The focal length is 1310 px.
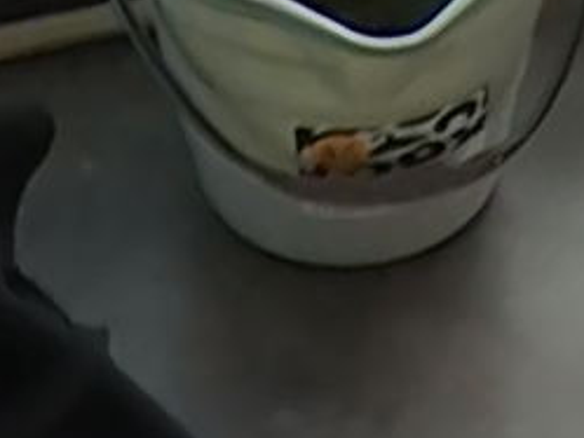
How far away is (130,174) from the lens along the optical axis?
1.03m

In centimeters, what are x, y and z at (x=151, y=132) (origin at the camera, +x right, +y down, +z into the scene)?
(-11.1, -6.9, 104.3)

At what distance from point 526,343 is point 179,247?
293 millimetres

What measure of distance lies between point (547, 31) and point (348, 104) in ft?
0.65

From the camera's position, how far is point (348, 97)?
0.77 meters

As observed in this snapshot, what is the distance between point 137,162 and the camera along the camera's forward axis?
3.392 ft

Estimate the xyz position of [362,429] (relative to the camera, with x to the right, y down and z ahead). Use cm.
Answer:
(4.5, 13.5, 84.5)

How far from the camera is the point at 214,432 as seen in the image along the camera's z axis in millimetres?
849

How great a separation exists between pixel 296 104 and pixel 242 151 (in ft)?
0.20

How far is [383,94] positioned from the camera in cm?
77.4

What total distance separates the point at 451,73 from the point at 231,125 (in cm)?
13.8

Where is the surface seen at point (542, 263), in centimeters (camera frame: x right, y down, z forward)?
(17.6, 3.1, 91.3)

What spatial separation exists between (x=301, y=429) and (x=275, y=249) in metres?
0.12

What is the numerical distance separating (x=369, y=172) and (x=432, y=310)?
0.12 metres

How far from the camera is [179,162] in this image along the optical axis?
105.2 centimetres

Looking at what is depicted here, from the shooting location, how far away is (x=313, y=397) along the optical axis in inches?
33.76

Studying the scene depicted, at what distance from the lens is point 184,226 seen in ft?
3.39

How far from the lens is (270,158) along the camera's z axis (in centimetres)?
81.8
